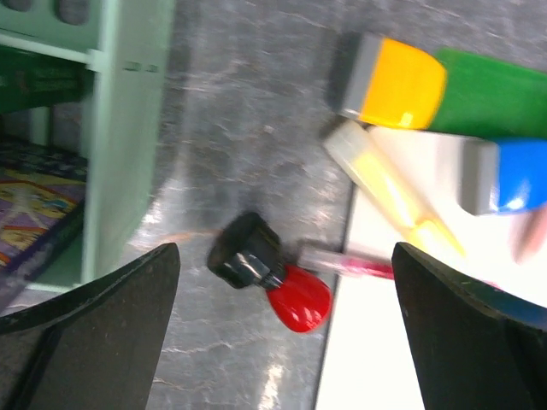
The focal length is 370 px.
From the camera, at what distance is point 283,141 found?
21.5cm

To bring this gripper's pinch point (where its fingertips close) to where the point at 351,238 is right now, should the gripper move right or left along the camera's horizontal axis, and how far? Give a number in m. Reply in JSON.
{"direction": "right", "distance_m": 0.045}

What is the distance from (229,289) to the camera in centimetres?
24.3

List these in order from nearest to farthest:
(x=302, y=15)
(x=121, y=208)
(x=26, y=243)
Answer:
(x=26, y=243), (x=121, y=208), (x=302, y=15)

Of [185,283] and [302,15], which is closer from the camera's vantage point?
[302,15]

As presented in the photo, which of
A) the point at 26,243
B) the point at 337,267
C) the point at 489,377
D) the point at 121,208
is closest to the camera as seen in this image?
the point at 489,377

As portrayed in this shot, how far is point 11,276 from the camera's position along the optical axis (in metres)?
0.111

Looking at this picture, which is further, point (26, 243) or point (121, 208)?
point (121, 208)

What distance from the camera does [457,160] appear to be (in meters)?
0.222

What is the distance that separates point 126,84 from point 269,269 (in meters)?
0.114

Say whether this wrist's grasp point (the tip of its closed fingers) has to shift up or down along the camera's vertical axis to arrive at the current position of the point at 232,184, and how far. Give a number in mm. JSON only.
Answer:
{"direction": "up", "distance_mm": 31}

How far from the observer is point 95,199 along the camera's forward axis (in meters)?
0.125

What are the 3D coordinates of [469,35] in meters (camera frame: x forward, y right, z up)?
(0.206, 0.113, 0.098)

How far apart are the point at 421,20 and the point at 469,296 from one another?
0.566 feet

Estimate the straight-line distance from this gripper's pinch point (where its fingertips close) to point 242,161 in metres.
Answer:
0.084

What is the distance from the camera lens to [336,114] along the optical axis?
0.213 meters

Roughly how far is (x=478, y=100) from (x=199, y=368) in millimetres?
254

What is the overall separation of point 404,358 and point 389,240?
9.5 centimetres

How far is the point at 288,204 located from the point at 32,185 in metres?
0.131

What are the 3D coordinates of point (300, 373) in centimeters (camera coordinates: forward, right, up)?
(27.1, 2.0, -12.5)

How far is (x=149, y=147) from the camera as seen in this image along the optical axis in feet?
0.640

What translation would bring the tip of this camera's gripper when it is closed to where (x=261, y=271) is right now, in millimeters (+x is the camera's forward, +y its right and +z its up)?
(48, -11, -16)

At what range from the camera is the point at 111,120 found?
12.3cm

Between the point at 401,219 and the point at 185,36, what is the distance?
0.513 feet

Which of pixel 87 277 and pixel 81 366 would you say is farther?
pixel 87 277

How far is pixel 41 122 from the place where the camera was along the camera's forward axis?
19.7cm

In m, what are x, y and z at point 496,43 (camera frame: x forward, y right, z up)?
(0.209, 0.130, 0.094)
